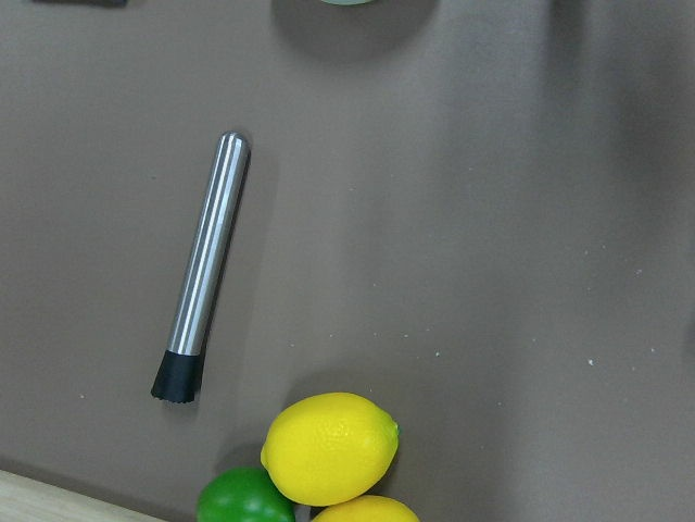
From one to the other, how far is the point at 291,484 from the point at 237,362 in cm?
11.0

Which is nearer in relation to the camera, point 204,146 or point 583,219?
point 583,219

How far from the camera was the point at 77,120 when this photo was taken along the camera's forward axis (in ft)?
1.46

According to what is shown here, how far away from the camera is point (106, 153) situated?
0.43 meters

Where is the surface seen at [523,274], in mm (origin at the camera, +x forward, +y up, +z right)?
(339, -10, 118)

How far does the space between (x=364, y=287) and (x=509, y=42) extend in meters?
0.20

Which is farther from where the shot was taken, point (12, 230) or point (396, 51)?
point (12, 230)

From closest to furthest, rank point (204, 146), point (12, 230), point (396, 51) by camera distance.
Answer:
point (396, 51), point (204, 146), point (12, 230)

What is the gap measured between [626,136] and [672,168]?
35mm

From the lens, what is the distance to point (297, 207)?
38.4 cm

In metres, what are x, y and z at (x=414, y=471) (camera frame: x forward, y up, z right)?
(0.345, -0.146, 0.045)

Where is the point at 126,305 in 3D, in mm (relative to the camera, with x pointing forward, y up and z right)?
(414, -38, -183)

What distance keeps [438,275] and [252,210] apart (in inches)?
6.00

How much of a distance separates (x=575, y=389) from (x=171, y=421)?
11.69 inches

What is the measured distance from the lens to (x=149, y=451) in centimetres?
39.6

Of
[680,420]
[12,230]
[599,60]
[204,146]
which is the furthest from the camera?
[12,230]

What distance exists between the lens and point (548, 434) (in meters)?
0.33

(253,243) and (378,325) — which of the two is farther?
(253,243)

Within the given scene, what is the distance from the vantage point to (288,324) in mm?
377

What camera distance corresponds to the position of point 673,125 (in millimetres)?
324

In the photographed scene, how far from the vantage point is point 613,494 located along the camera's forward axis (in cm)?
31.4

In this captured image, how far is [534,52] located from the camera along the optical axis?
13.80 inches

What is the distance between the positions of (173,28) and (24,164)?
184 mm
